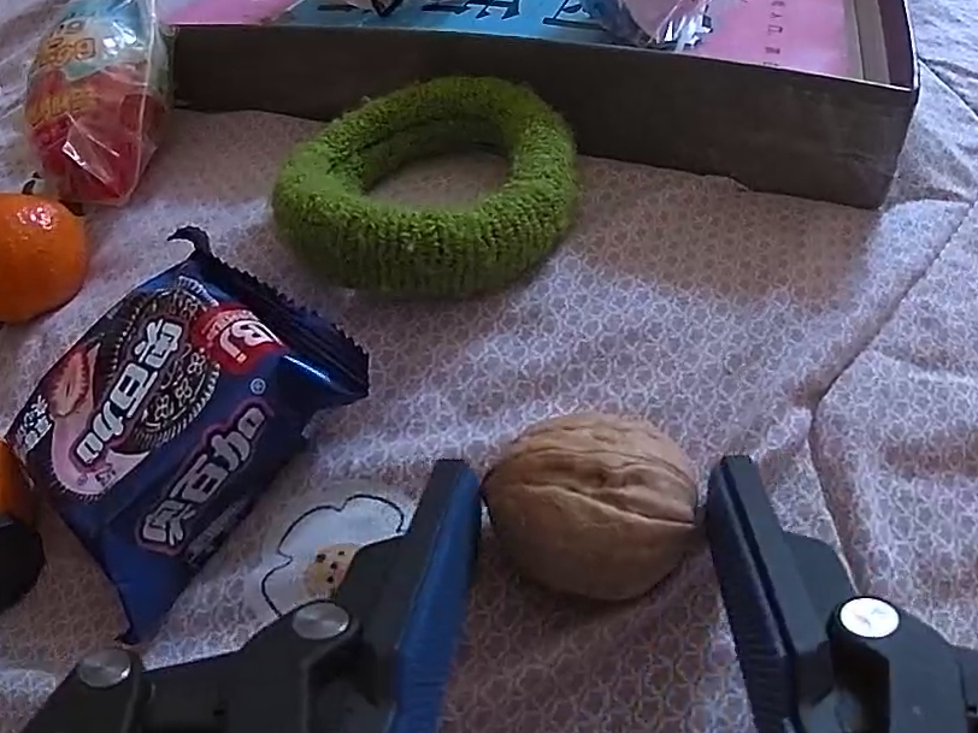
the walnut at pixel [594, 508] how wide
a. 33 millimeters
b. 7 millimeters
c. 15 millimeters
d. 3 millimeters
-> a
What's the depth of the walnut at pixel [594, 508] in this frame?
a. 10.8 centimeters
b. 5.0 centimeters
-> a
